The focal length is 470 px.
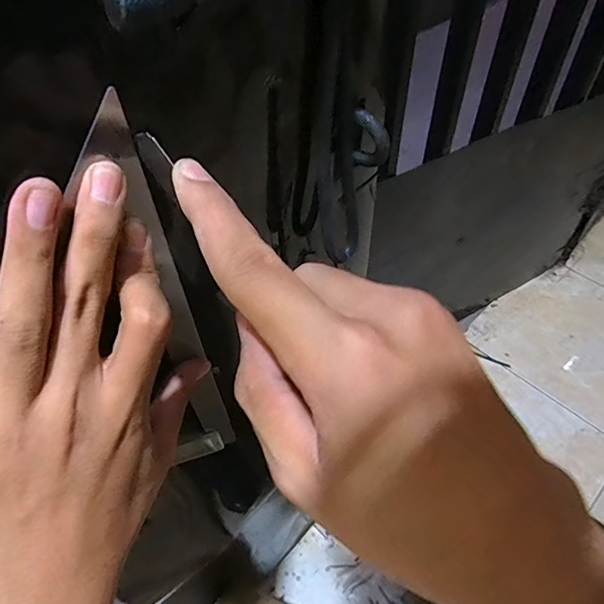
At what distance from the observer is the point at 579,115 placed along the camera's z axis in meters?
0.87

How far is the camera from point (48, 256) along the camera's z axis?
0.565ft

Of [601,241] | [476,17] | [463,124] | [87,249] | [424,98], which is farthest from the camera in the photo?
[601,241]

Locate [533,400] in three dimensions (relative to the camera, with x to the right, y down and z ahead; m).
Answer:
(0.522, 0.223, 1.050)

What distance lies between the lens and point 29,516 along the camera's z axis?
184 mm

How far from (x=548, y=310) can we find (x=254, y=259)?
124.0 cm

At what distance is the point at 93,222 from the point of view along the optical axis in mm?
176

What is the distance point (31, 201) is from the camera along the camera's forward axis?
0.16 m

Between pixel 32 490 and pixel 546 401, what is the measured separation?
1093 millimetres

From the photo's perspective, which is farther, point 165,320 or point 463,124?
point 463,124

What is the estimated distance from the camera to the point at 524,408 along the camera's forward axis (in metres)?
1.04

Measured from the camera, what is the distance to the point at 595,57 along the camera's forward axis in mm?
715

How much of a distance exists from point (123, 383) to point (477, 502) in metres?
0.14

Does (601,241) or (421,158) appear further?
(601,241)

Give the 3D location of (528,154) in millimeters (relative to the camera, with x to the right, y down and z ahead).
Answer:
(451, -295, 929)

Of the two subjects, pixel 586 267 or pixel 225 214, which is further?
pixel 586 267

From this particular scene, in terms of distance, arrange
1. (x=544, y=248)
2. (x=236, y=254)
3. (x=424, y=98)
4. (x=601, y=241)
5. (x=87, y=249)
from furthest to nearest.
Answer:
1. (x=601, y=241)
2. (x=544, y=248)
3. (x=424, y=98)
4. (x=87, y=249)
5. (x=236, y=254)

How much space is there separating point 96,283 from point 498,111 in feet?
2.29

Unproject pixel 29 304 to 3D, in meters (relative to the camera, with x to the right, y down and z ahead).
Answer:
(-0.100, 0.001, 0.170)

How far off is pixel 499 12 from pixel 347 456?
0.66 meters

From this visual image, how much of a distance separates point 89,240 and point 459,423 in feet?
0.48

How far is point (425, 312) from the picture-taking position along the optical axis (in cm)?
14.7
